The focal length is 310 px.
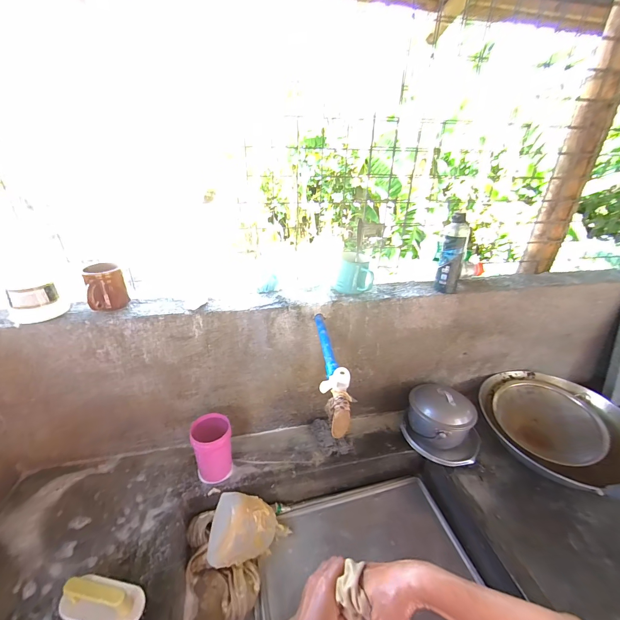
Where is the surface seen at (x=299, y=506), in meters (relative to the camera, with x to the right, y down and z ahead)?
(-0.026, 0.494, 0.776)

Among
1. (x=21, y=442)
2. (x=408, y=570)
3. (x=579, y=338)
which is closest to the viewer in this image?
(x=408, y=570)

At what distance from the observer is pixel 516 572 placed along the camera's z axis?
1.906ft

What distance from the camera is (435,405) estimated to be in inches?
31.23

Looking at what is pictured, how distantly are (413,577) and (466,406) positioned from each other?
54.7cm

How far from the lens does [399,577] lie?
358mm

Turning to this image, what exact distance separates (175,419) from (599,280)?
122.5cm

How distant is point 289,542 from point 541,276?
95.6 centimetres

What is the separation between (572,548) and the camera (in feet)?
2.047

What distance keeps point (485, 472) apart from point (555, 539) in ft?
0.536

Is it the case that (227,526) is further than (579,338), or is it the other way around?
(579,338)

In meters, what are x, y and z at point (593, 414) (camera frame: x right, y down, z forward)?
(0.763, 0.282, 0.830)

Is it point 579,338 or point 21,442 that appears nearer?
point 21,442

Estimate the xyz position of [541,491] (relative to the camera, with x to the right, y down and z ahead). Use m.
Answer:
(0.539, 0.423, 0.718)

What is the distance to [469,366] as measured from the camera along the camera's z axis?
2.961ft

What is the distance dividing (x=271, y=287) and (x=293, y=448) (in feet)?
1.395

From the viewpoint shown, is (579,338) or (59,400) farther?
(579,338)

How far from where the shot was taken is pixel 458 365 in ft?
2.920

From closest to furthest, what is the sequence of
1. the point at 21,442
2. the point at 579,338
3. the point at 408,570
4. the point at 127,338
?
the point at 408,570
the point at 127,338
the point at 21,442
the point at 579,338

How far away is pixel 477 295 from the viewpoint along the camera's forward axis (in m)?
0.793

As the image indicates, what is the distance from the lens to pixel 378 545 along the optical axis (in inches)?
28.14

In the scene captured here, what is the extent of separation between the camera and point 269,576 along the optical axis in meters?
0.650

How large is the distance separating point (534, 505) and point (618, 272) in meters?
0.737
